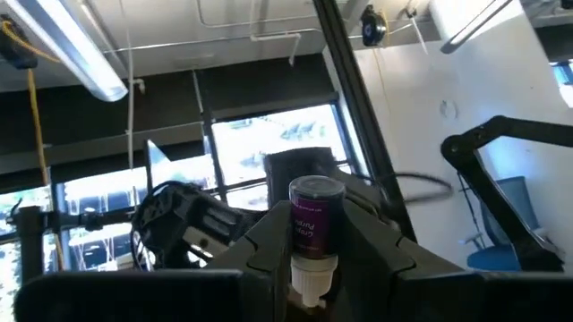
The point at [19, 114] and the small purple food coloring bottle at [315, 223]: which of them is farther from the lens?
Answer: The point at [19, 114].
The point at [375, 253] and the point at [36, 149]: how much farther off is the second one? Roughly is fine.
Answer: 2.4 m.
How much further away from here is the point at [466, 260] than the point at [370, 287]? Roughly is fine.
Answer: 2.6 m.
Looking at this photo, what's the depth of the point at [240, 188]? Roughly is fine.
Answer: 2.7 m.
How far away from the viewer does the point at [226, 77] sit? Roughly is fine.
Answer: 3.0 m.
